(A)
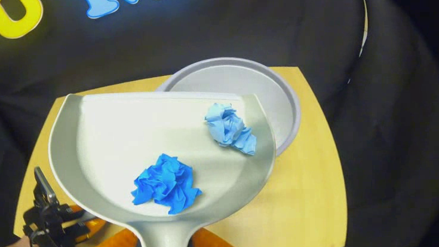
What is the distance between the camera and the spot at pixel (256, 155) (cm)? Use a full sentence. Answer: The depth of the spot at pixel (256, 155) is 17.8 centimeters.
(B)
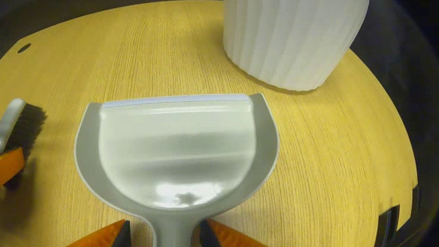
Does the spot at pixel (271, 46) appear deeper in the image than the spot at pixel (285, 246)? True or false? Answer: True.
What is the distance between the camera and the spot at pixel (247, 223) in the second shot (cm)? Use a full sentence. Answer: Measured from the camera, the spot at pixel (247, 223) in the second shot is 16.9 centimeters away.
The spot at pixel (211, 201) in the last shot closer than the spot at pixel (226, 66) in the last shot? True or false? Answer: True.
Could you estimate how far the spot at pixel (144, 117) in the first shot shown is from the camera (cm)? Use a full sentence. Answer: The z-distance from the camera to the spot at pixel (144, 117) in the first shot shown is 18.0 centimeters.
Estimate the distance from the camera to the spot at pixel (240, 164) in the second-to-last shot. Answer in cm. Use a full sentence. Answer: The distance between the lens and the spot at pixel (240, 164) in the second-to-last shot is 18.2 centimeters.
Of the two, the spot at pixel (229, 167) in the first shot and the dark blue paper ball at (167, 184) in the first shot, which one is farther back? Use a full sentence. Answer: Out of the spot at pixel (229, 167) in the first shot and the dark blue paper ball at (167, 184) in the first shot, the one further from the camera is the spot at pixel (229, 167) in the first shot.
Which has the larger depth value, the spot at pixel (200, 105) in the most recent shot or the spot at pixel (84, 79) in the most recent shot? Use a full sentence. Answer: Given the spot at pixel (200, 105) in the most recent shot and the spot at pixel (84, 79) in the most recent shot, the farther one from the lens is the spot at pixel (84, 79) in the most recent shot.
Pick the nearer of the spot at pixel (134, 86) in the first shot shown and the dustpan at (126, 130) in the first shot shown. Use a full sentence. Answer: Between the spot at pixel (134, 86) in the first shot shown and the dustpan at (126, 130) in the first shot shown, the one more in the foreground is the dustpan at (126, 130) in the first shot shown.
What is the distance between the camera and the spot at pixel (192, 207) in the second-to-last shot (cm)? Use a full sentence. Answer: The depth of the spot at pixel (192, 207) in the second-to-last shot is 14.9 centimeters.
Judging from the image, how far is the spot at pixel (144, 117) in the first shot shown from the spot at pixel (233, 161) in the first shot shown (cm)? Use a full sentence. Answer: The distance separating the spot at pixel (144, 117) in the first shot shown and the spot at pixel (233, 161) in the first shot shown is roughly 9.7 centimeters.
